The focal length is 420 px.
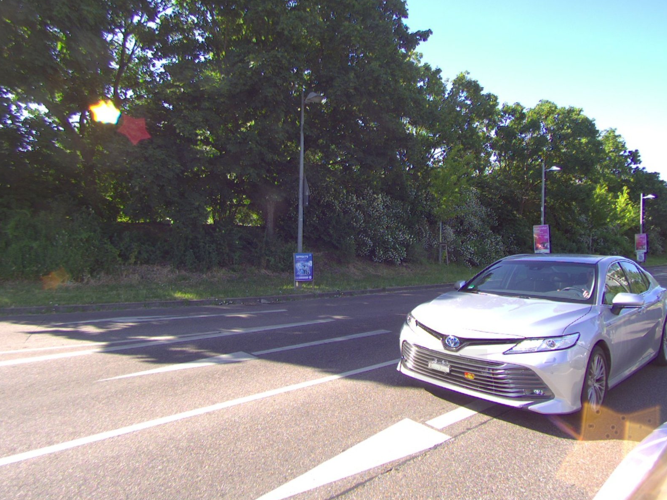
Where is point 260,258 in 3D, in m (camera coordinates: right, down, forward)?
(-2.76, 0.31, 15.67)

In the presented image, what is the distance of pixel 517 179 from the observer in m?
34.3

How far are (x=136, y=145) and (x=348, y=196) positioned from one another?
43.3 ft

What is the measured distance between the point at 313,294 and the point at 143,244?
5856 millimetres

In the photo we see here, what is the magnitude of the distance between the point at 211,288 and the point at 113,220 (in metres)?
6.84

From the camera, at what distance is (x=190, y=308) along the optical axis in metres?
10.00

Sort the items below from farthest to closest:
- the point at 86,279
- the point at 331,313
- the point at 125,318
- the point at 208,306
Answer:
the point at 86,279
the point at 208,306
the point at 331,313
the point at 125,318

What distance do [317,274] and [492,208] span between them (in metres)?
18.3

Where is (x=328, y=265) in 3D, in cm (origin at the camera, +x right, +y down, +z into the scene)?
(-22, 63, 1798)

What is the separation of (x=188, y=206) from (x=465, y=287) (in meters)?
9.80

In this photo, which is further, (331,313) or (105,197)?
(105,197)

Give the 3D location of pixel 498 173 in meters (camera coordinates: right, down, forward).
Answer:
(13.71, -6.13, 35.63)

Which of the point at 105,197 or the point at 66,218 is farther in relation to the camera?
the point at 105,197

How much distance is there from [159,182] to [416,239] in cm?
1658

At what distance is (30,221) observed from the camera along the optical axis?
39.5ft

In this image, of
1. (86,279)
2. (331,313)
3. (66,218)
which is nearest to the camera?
(331,313)

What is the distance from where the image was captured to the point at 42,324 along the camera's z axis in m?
7.57

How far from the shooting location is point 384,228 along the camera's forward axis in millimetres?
21491

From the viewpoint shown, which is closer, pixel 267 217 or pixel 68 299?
pixel 68 299

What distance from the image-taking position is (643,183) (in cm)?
5036

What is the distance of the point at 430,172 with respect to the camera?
25.5m

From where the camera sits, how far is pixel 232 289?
12.3 meters

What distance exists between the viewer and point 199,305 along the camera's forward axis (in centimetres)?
1050
